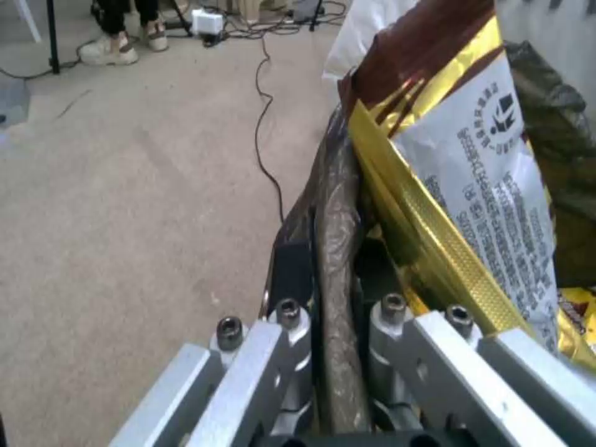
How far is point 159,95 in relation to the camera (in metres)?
1.217

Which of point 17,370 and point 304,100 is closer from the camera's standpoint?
point 17,370

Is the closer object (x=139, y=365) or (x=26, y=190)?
(x=139, y=365)

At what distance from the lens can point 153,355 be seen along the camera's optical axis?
56.4 cm

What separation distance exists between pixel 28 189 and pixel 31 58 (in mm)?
920

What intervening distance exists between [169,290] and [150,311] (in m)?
0.048

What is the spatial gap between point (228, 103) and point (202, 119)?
0.127m

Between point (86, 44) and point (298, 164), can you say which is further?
point (86, 44)

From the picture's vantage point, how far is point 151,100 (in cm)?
119.3

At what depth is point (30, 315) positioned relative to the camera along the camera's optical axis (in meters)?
0.609

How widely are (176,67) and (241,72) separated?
1.000 ft

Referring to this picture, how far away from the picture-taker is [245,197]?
2.764ft

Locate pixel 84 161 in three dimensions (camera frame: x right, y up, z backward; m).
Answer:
(-0.659, 0.151, -0.936)

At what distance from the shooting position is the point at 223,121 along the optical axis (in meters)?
1.097

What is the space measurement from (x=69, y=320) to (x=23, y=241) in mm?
266

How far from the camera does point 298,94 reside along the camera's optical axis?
4.040 feet

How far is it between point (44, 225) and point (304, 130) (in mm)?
767

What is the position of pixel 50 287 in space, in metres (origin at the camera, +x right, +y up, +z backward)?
(-0.531, -0.099, -0.651)

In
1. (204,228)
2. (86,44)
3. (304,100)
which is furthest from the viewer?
(86,44)

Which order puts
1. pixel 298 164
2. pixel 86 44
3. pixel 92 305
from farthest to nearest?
pixel 86 44 > pixel 298 164 > pixel 92 305

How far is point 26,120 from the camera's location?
107.9 cm

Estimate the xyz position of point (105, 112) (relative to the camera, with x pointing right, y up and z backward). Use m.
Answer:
(-0.713, 0.319, -1.128)

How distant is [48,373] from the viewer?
1.774ft
